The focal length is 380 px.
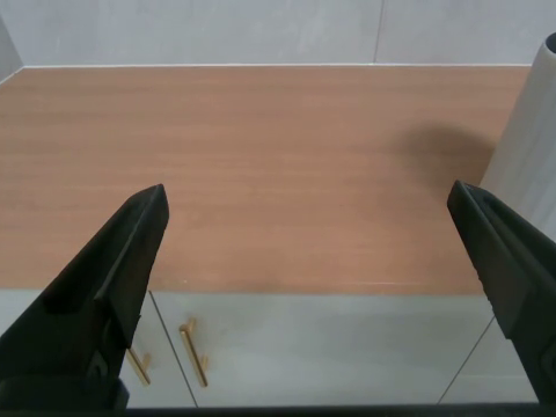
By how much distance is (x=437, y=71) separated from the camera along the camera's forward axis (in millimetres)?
753

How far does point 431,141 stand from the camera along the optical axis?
53.7 centimetres

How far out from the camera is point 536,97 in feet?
1.00

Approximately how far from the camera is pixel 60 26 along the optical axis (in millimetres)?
733

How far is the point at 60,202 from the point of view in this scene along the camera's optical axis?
0.45 meters

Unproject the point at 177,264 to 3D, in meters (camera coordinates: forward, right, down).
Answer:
(0.369, -0.098, 0.055)

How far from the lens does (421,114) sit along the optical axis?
0.60 m

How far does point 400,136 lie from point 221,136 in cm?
26.3

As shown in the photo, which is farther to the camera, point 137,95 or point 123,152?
point 137,95

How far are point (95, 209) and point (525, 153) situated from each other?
1.462ft

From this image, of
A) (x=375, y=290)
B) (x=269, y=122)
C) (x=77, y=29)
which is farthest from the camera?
(x=77, y=29)

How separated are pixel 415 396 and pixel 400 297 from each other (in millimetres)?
329

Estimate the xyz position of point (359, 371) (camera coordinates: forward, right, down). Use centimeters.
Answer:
(50.3, 11.1, 22.0)

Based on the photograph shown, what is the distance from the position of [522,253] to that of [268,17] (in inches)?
29.01

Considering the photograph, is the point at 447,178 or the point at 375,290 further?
the point at 447,178

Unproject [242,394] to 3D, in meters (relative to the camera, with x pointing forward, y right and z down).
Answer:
(0.572, -0.054, 0.286)

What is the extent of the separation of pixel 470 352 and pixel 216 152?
1.394ft

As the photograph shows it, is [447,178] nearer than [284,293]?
No

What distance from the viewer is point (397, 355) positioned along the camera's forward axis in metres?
0.47

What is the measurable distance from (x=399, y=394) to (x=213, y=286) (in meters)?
0.40

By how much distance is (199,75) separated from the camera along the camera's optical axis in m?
0.74

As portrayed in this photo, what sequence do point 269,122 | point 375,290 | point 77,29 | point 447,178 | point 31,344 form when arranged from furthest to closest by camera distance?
point 77,29 → point 269,122 → point 447,178 → point 375,290 → point 31,344

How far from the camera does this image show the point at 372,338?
1.427ft
